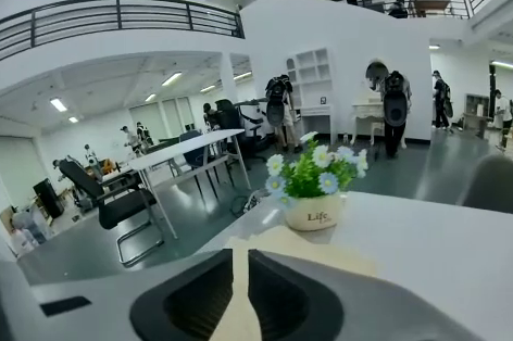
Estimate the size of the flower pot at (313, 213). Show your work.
Actual span ≈ 12.0 cm
Edge pixels: (284, 216), (341, 210)
Span in pixels = √((341 − 284)² + (216 − 210)²) = 57 px
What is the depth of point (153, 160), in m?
1.33
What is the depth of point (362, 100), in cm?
263.8
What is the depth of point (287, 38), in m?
3.02
